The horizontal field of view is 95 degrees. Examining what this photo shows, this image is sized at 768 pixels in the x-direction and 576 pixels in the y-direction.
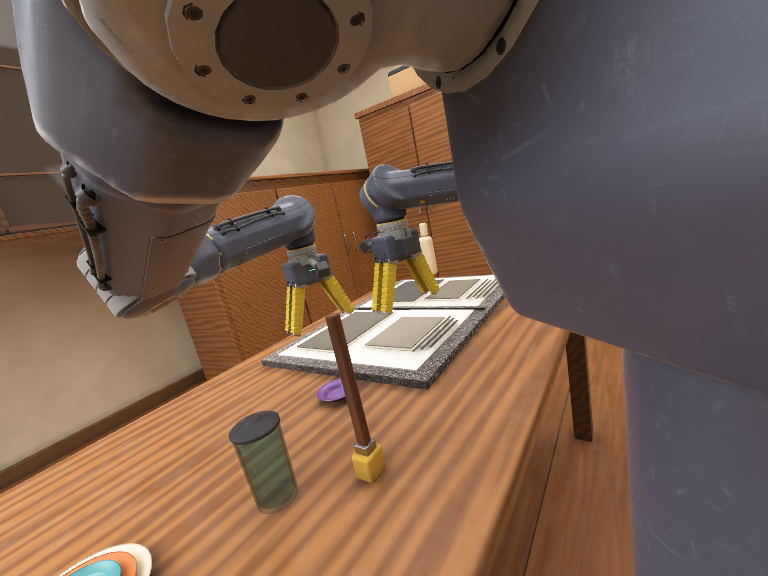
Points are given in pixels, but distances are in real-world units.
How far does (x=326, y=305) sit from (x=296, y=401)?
2270 millimetres

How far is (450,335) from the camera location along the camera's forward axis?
1.003m

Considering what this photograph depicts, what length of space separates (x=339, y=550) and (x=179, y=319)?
3076 mm

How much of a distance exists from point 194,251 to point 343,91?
24.6cm

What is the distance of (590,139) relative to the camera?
0.390ft

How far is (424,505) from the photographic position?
1.649ft

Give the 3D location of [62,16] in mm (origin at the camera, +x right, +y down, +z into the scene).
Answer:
(-102, -87, 113)

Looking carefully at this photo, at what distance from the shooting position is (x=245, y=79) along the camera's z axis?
121mm

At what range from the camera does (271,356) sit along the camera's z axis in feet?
3.752

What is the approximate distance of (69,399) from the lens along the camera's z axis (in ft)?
7.964

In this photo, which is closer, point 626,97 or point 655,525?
point 626,97

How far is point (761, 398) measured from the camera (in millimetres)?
161

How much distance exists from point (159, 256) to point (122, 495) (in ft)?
2.082

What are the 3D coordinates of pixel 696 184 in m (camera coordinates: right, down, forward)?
(0.085, -0.028, 0.096)

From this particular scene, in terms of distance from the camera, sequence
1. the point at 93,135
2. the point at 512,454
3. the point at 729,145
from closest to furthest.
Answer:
1. the point at 729,145
2. the point at 93,135
3. the point at 512,454

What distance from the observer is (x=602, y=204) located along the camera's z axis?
124mm

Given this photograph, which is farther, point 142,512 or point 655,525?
point 142,512

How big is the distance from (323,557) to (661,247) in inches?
20.68

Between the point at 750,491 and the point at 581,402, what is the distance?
1514 millimetres

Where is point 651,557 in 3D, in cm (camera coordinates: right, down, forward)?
(18.5, 18.6, 24.5)

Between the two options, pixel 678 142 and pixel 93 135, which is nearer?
pixel 678 142

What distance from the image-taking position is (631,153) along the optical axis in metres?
0.108

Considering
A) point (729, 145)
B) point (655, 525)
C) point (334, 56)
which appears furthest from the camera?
point (655, 525)
